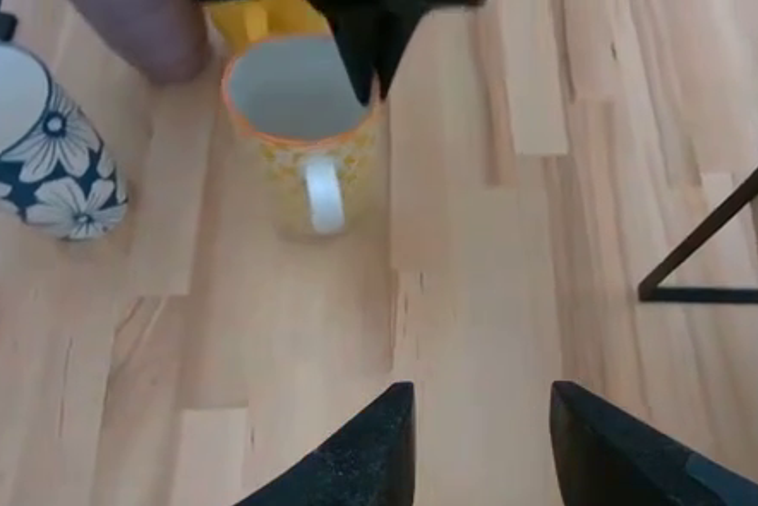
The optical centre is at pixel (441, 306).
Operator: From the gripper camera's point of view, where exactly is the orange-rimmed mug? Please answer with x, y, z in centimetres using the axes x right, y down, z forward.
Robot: (-8.3, -11.9, 34.0)
